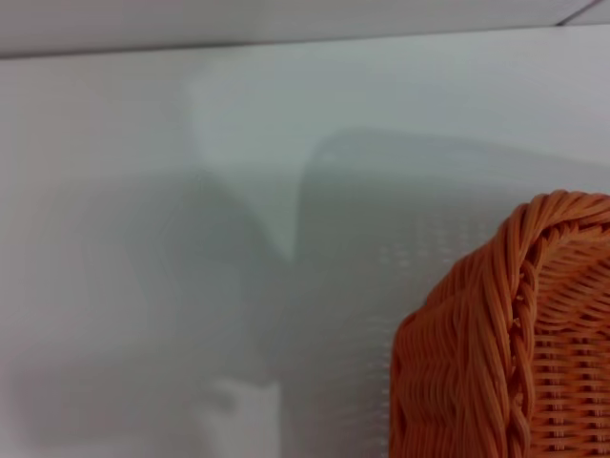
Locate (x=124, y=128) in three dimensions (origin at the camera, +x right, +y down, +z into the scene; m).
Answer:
(-0.084, -0.050, 0.281)

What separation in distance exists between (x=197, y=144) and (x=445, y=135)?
13.9cm

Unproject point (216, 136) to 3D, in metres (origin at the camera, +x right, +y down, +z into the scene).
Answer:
(-0.041, -0.047, 0.289)

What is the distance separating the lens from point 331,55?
1.017ft

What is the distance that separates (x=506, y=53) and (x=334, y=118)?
117 millimetres

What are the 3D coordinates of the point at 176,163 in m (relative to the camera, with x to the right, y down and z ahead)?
(-0.059, -0.033, 0.283)

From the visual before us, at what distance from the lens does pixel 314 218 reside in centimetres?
29.8

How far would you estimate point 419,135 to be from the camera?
0.32m

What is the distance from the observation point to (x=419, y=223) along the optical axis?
0.31 metres

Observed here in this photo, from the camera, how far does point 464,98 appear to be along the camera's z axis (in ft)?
1.10

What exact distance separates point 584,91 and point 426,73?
10.7cm

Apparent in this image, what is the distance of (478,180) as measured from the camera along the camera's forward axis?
1.075 ft

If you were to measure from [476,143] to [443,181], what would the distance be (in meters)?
0.03

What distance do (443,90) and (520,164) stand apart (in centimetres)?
6.2

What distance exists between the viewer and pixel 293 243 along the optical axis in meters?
0.29

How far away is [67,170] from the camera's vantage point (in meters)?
0.28

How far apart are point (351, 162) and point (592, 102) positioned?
0.541ft

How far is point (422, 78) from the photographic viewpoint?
0.33 metres
